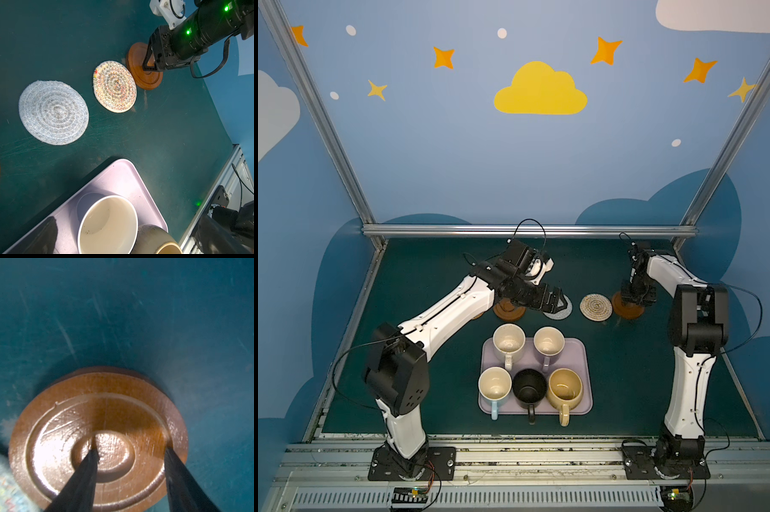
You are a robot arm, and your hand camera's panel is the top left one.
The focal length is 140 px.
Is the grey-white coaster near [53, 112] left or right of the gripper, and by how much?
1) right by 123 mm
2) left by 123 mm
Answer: 2) left by 123 mm
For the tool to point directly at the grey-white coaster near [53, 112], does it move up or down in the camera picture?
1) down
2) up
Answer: 2) up
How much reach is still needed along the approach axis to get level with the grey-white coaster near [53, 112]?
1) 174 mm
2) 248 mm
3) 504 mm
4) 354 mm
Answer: 1) 174 mm
